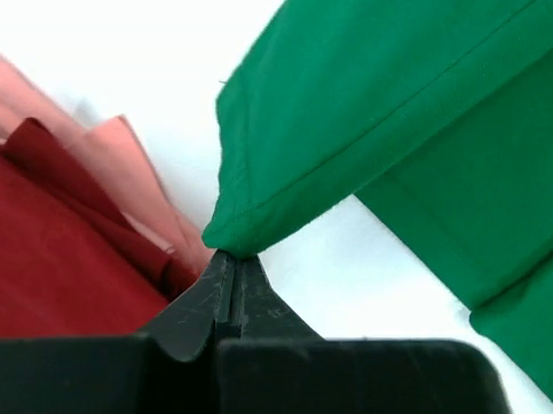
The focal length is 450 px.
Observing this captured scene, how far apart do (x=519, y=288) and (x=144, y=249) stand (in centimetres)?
18.0

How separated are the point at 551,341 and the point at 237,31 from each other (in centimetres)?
20.9

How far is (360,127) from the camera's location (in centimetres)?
16.0

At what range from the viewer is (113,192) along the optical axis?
0.879ft

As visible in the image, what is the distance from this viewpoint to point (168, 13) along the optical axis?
23.0 centimetres

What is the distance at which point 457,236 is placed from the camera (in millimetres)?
213

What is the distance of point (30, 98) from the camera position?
0.27m

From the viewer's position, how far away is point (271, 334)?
7.7cm

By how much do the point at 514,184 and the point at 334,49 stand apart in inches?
3.99

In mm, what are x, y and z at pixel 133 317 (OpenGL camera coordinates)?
(-70, -54, -215)

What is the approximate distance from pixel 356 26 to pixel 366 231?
107 millimetres

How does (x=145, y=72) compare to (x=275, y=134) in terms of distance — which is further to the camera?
(x=145, y=72)

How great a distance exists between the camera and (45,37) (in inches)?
10.42

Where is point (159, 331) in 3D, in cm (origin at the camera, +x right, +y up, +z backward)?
(-2.1, -2.2, -7.9)

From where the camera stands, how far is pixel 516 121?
187 mm

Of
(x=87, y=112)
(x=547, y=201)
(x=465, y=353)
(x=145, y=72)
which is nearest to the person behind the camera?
(x=465, y=353)

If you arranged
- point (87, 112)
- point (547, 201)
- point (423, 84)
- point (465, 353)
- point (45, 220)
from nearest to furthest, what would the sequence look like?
point (465, 353)
point (423, 84)
point (547, 201)
point (45, 220)
point (87, 112)

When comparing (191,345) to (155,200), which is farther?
(155,200)

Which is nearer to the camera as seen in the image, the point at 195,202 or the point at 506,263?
the point at 506,263

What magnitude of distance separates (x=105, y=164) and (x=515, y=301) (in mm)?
232

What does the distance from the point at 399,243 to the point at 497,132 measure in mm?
68

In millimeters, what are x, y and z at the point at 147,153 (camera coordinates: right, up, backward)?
(-78, 32, -265)

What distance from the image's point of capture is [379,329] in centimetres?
24.5
